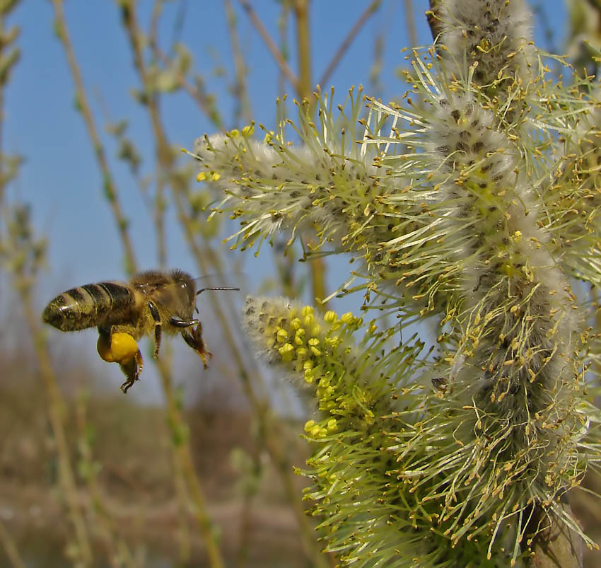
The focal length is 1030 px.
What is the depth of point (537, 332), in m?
0.057
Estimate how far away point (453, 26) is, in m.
0.059
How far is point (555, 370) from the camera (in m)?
0.058
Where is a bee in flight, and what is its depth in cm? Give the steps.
Pixel: (132, 315)
Endpoints: (42, 318), (238, 288)
Size in pixels = sqrt((238 - 42)^2 + (318 - 288)^2) = 198 px
Real size: about 1.4 cm
Distance from the camera = focal length * real size / size in pixels = 1030 * 1.4 / 198 = 7.3 cm
